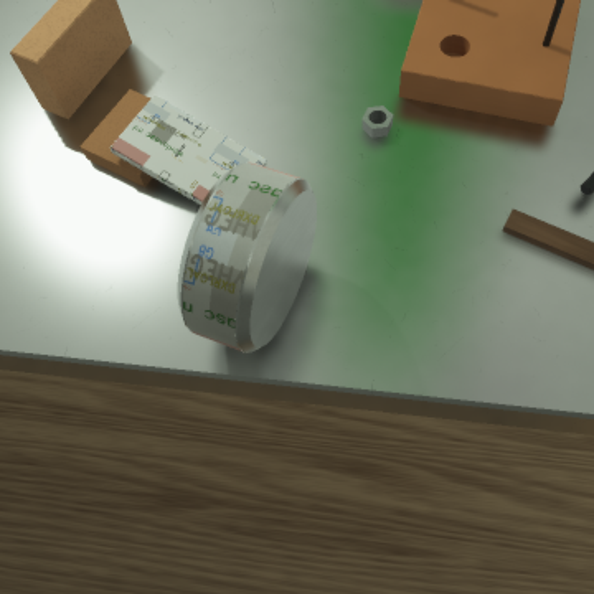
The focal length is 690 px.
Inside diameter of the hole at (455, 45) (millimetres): 18
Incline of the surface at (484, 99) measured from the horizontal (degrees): 90
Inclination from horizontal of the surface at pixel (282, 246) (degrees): 90
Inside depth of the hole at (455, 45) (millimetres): 14
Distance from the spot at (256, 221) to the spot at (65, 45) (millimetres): 197
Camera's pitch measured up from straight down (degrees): 26
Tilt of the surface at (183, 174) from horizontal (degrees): 12
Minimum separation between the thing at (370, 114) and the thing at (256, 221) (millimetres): 81
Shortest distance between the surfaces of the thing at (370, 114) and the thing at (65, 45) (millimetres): 164
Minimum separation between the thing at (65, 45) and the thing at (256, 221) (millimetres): 146
